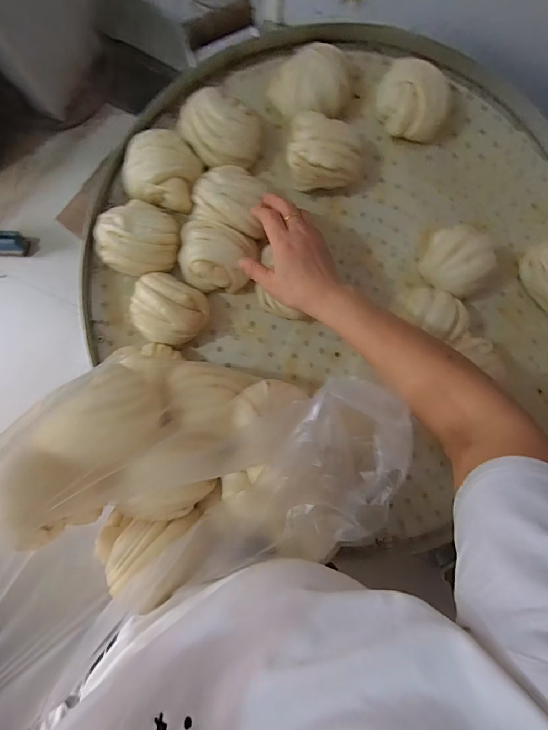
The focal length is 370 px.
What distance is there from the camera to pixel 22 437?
0.878 feet

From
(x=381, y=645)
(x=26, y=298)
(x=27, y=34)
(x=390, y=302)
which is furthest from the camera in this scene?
(x=26, y=298)

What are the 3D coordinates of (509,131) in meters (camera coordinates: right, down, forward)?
(0.337, -0.334, 0.532)

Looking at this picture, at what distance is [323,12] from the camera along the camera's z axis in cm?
56.8

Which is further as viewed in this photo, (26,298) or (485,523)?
(26,298)

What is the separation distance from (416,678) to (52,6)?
162.7 cm

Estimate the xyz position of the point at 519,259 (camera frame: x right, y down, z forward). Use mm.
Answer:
(337, -144, 511)

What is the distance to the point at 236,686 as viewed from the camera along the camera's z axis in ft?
0.691

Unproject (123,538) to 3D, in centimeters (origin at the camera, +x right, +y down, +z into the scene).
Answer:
(-14.9, 17.2, 36.9)

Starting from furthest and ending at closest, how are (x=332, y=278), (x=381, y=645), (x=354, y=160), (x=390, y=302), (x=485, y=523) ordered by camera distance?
(x=390, y=302) > (x=354, y=160) > (x=332, y=278) > (x=485, y=523) > (x=381, y=645)

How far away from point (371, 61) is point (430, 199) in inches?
8.32

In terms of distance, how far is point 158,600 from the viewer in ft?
1.141

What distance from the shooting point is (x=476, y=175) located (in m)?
0.532

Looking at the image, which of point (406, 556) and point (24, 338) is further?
point (24, 338)

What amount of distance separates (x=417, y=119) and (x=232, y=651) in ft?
1.980

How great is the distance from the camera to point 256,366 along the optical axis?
1.667 feet

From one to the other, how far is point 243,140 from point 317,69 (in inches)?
4.97

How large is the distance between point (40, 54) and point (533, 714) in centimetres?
162.2

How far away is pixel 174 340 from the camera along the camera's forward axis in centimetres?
47.7

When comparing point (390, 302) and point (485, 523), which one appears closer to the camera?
point (485, 523)

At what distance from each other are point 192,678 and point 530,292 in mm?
575

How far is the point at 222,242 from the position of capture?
463 millimetres

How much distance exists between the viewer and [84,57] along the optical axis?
47.59 inches
